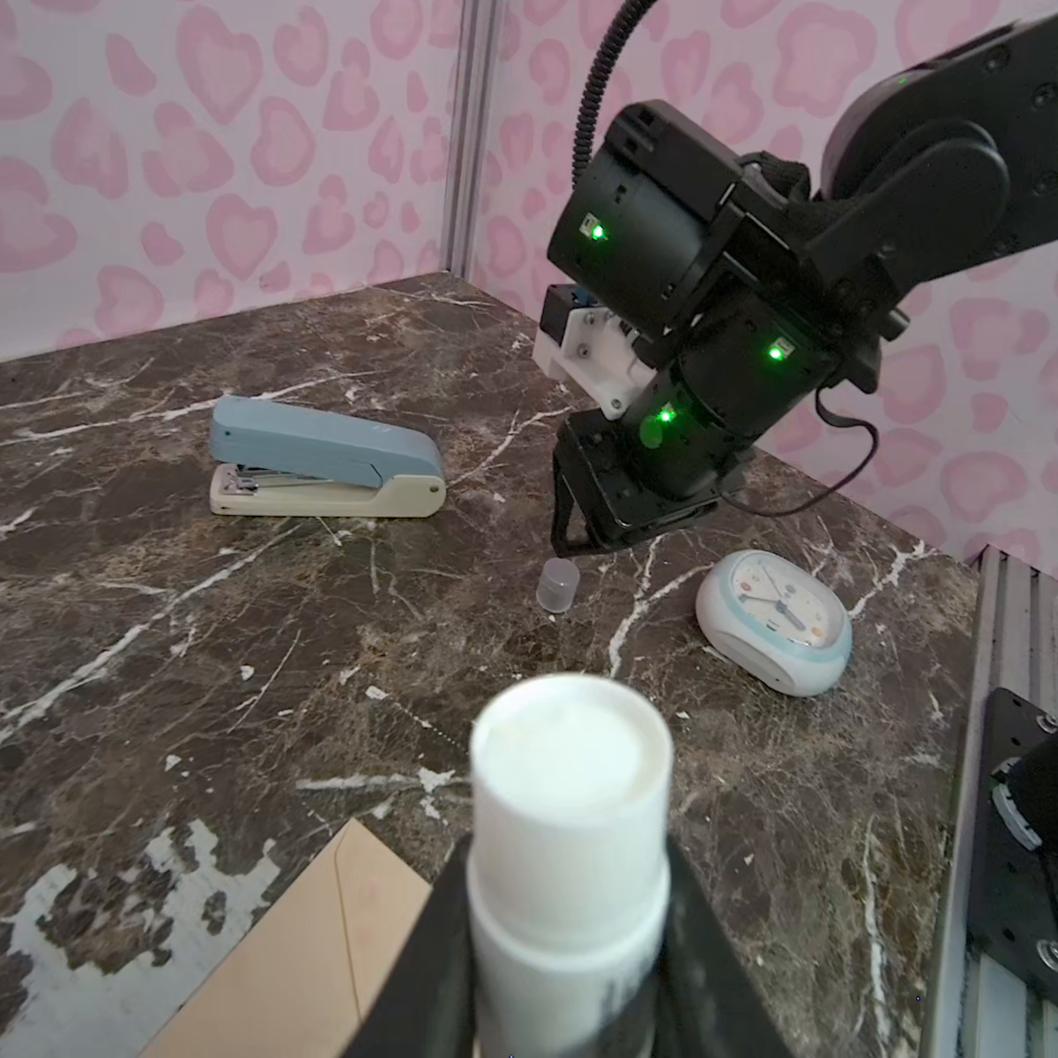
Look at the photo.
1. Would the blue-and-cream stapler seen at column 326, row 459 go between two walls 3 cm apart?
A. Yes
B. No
B
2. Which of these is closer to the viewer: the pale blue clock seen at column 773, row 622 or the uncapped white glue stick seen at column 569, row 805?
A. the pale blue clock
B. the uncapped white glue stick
B
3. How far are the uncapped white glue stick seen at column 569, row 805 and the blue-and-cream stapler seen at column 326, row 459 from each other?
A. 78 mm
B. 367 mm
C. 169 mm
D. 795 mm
B
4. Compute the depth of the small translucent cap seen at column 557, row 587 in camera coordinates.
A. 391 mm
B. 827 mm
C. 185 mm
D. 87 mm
A
